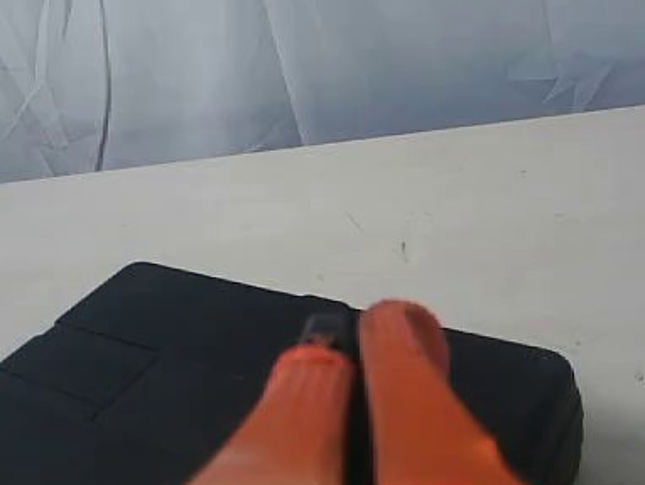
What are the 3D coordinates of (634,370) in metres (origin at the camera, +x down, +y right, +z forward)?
(0.062, 0.152, 0.411)

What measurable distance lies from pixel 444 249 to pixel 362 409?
0.444 meters

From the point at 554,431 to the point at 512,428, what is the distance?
22mm

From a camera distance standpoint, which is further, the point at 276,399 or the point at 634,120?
the point at 634,120

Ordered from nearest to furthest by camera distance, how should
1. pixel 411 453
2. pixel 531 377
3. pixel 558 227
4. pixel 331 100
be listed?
pixel 411 453 → pixel 531 377 → pixel 558 227 → pixel 331 100

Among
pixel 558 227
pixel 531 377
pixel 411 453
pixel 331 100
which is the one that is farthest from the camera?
pixel 331 100

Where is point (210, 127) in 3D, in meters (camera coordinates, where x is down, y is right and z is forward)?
(-0.112, -0.110, 0.810)

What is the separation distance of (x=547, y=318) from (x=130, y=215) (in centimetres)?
36.2

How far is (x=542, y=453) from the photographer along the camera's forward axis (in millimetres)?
329

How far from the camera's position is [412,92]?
75.8cm

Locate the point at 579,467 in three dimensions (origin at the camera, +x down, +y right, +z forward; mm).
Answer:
(97, 112, 371)

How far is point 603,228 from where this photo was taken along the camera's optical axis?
1.708 ft

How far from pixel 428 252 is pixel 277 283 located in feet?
0.326

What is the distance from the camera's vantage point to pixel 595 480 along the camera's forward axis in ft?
1.193

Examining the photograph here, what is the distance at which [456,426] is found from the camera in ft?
0.286

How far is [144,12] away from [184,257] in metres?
0.281

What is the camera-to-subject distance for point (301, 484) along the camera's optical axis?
77mm

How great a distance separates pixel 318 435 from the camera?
85mm

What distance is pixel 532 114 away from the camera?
750mm

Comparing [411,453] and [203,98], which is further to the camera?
[203,98]

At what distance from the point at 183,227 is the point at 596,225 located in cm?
30.5

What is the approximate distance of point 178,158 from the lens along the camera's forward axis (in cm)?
83.4

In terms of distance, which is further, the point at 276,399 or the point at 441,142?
the point at 441,142
